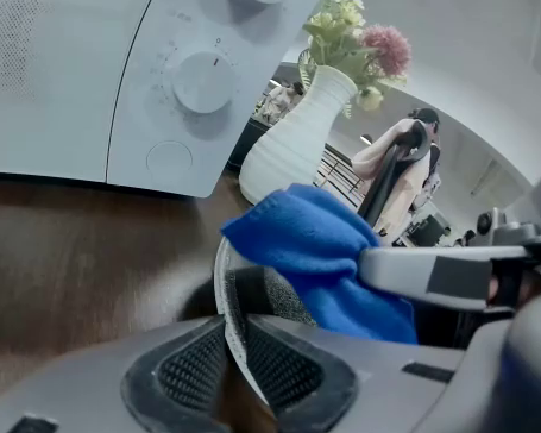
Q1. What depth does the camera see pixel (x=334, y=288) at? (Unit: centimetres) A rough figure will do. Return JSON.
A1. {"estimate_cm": 11}

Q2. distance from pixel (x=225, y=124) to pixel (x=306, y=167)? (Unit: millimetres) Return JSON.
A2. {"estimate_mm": 130}

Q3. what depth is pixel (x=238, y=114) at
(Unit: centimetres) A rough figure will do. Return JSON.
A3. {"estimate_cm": 13}

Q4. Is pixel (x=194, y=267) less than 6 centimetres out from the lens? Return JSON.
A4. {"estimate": false}

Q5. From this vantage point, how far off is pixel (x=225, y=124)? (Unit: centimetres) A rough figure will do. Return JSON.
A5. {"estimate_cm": 13}

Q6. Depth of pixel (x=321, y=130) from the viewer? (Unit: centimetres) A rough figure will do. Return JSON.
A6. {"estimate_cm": 22}

